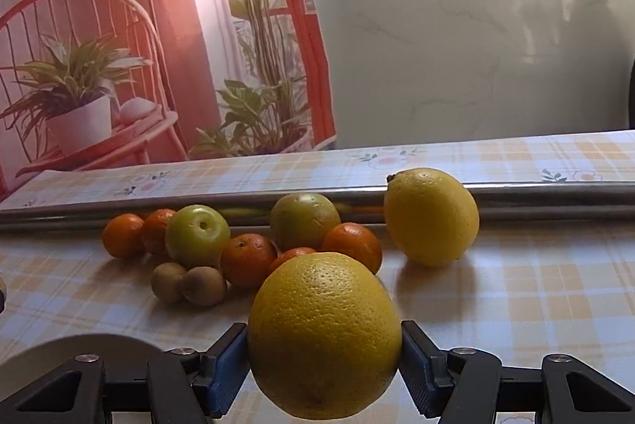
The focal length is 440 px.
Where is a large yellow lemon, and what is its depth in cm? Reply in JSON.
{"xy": [324, 335], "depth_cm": 11.2}
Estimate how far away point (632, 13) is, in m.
1.008
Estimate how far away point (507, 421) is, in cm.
17.0
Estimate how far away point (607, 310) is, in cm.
20.7
